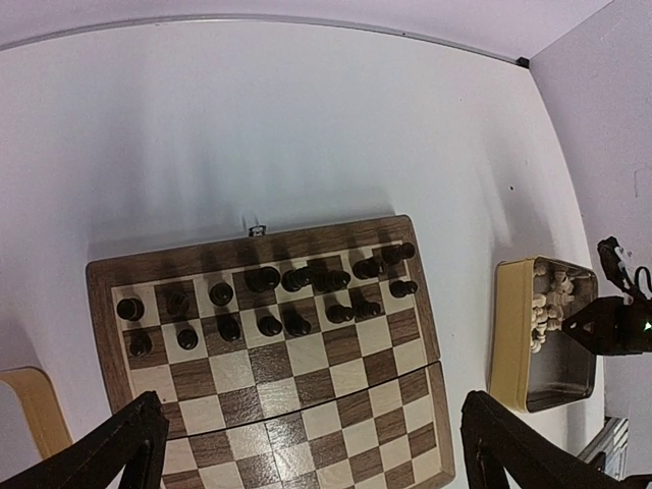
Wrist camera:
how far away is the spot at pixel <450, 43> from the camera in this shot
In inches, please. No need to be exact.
I'd estimate 19 in.
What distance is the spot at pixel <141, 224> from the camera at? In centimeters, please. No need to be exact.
Close to 27 cm.
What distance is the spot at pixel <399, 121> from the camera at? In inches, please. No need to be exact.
About 15 in.
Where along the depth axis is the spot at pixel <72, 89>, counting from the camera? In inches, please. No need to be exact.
Maybe 10 in.
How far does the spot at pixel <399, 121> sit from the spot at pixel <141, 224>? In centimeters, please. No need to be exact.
It comes to 30 cm.
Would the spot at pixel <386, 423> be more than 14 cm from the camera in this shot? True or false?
true
